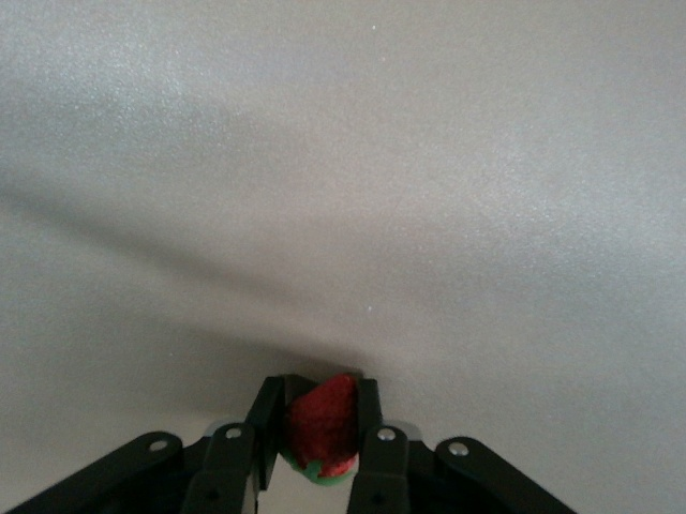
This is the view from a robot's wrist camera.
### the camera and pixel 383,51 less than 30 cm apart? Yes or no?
yes

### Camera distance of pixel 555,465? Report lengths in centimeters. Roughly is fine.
17 cm from the camera.

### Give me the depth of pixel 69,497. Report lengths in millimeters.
I'd estimate 90 mm.

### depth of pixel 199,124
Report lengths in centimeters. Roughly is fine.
Depth: 14 cm.

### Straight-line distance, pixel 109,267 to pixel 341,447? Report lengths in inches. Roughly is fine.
approx 4 in

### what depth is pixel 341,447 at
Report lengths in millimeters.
Close to 136 mm.

